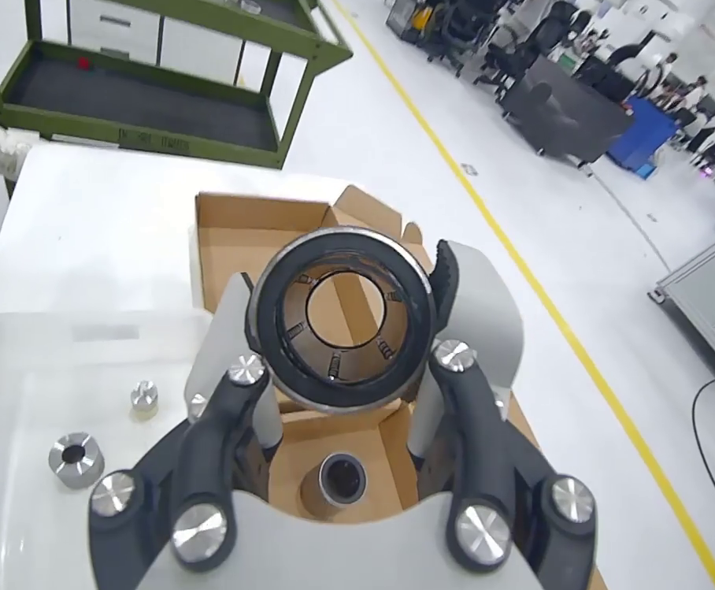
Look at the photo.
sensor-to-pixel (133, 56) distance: 1.52 m
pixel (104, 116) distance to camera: 0.89 m
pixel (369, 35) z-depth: 3.63 m
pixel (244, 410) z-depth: 0.08 m
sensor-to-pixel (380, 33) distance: 3.84 m
